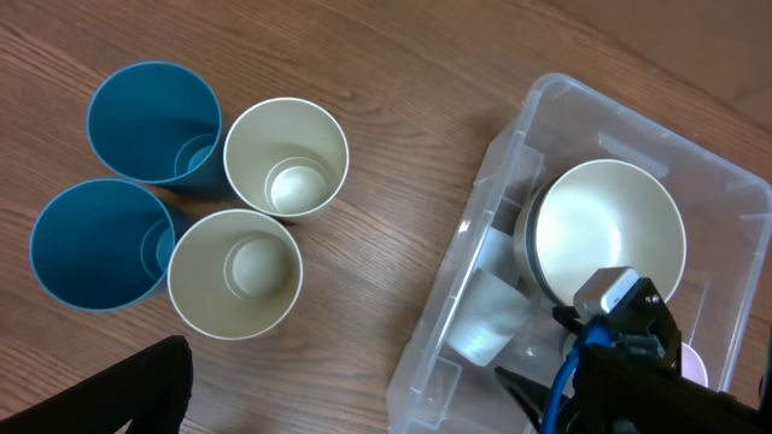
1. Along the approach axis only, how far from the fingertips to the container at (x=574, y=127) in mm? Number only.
351
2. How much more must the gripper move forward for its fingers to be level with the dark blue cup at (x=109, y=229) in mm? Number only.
219
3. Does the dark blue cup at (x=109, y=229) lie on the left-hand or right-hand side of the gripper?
left
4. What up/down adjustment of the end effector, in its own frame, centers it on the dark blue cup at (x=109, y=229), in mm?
down: 81
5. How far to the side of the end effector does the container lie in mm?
right: 202
